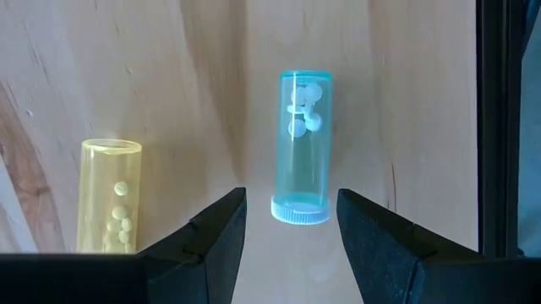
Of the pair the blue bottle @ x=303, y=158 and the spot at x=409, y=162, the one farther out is the spot at x=409, y=162.
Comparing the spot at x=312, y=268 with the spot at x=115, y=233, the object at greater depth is the spot at x=312, y=268.
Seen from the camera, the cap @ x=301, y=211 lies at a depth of 11 cm.
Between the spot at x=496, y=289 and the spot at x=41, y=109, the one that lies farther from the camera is the spot at x=41, y=109.
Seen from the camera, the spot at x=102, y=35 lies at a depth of 12 cm.
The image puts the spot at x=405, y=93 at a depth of 13 cm.
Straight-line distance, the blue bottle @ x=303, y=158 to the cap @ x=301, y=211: 2 cm.
